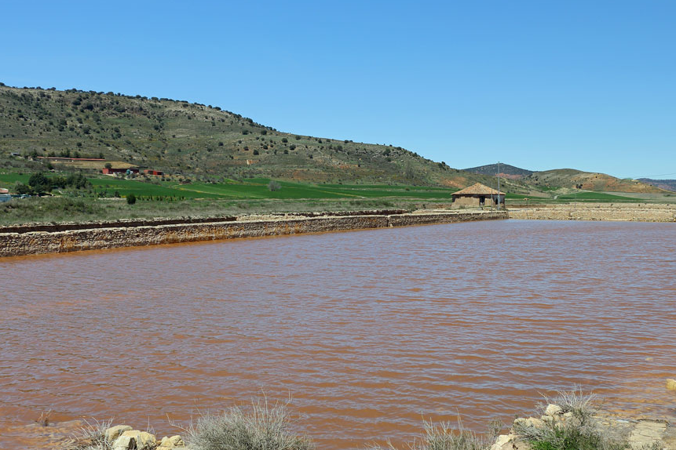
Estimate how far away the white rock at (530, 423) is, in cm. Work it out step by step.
Endpoints: (514, 420), (544, 423)
Real size: about 31.1 cm
Apparent size = sqrt((544 - 514)^2 + (423 - 420)^2) = 30 px
Focal length: about 580 px
Depth = focal length * real size / apparent size = 580 * 31.1 / 30 = 601.3 cm
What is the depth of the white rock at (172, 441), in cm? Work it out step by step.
Endpoints: (160, 445), (184, 441)
Real size: about 23.2 cm
Apparent size = sqrt((184 - 160)^2 + (445 - 441)^2) = 24 px
Depth = focal length * real size / apparent size = 580 * 23.2 / 24 = 560.7 cm
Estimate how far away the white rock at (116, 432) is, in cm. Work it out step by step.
Endpoints: (106, 440), (130, 426)
Real size: about 28.4 cm
Apparent size = sqrt((130 - 106)^2 + (440 - 426)^2) = 28 px
Depth = focal length * real size / apparent size = 580 * 28.4 / 28 = 588.3 cm
